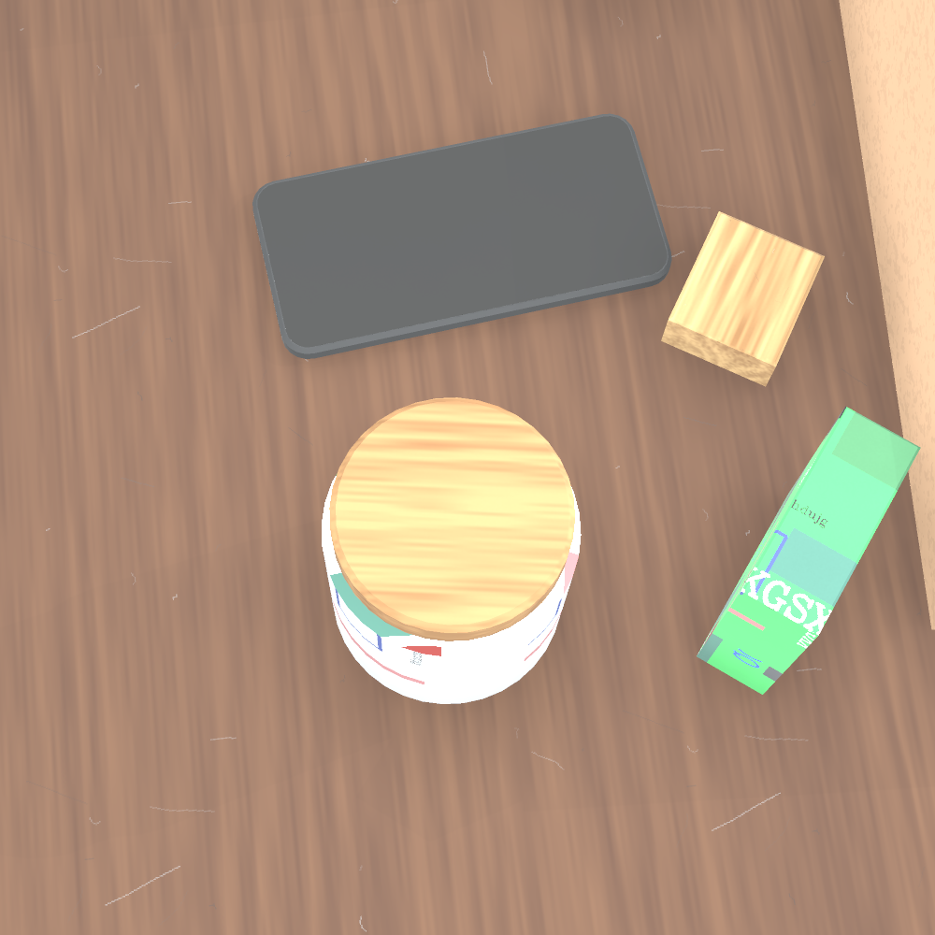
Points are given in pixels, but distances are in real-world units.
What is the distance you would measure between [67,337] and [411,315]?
128 mm

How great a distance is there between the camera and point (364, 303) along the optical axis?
661mm

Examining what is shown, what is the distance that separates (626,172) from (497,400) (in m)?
0.103

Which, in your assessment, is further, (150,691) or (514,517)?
(150,691)

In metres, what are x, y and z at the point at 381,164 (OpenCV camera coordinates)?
(-0.033, -0.115, 0.679)

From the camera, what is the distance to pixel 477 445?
0.546m

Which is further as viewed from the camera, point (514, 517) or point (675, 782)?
point (675, 782)

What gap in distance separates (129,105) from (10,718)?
0.792 feet

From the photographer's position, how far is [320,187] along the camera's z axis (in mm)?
676

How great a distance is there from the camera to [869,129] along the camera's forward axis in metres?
0.683

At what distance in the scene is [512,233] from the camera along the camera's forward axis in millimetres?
672

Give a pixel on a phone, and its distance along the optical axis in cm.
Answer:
(459, 235), 67.1 cm

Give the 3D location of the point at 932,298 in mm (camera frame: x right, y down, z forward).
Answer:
(160, -58, 615)

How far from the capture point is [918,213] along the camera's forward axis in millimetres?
626

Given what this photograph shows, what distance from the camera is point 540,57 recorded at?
70.5cm

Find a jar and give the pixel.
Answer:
[450, 549]

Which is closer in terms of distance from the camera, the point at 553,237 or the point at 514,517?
the point at 514,517

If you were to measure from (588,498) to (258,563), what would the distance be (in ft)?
0.398

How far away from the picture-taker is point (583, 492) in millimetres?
649
